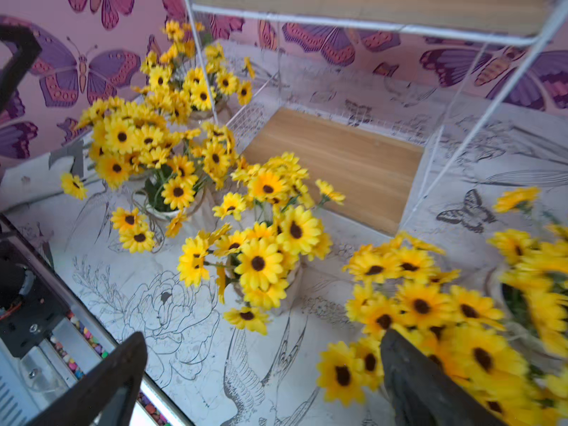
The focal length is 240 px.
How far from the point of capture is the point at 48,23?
454 mm

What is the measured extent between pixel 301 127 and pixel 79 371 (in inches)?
19.67

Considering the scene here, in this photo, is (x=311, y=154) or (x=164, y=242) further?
(x=311, y=154)

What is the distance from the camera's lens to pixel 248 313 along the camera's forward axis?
7.67 inches

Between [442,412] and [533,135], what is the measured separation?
0.595 meters

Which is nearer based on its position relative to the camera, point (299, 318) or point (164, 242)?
point (299, 318)

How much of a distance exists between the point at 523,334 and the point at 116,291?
0.462m

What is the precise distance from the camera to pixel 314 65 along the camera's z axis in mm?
637

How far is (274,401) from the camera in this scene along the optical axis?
267 mm

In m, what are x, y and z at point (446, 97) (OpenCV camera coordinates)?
(0.343, -0.231, 0.539)

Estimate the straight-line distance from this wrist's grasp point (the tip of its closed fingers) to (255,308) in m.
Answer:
0.101

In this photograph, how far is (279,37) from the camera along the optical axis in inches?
27.06

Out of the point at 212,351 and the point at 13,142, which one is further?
the point at 13,142

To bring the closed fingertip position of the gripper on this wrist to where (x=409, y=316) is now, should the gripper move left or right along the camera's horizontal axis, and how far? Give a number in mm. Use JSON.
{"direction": "right", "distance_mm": 96}

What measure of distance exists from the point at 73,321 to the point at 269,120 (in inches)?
18.16

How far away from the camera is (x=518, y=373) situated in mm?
158

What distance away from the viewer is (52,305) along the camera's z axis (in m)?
0.312

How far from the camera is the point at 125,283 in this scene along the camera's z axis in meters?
0.338

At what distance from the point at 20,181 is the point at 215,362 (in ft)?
1.739

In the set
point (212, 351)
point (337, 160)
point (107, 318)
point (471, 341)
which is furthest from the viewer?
point (337, 160)

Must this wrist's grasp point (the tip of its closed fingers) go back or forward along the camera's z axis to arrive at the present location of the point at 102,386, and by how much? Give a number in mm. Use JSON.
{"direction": "back", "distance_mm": 29}

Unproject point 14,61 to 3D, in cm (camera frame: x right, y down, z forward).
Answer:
(-19.9, -10.4, 15.7)

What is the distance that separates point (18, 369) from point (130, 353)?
37.1cm

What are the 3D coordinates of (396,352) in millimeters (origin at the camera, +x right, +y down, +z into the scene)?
(40, 47, 90)

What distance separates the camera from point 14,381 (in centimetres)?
27.1

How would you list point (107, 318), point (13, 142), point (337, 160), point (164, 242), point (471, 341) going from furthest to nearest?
point (13, 142)
point (337, 160)
point (164, 242)
point (107, 318)
point (471, 341)

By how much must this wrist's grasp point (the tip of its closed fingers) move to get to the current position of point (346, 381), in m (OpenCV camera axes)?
(0.050, 0.058, 0.073)
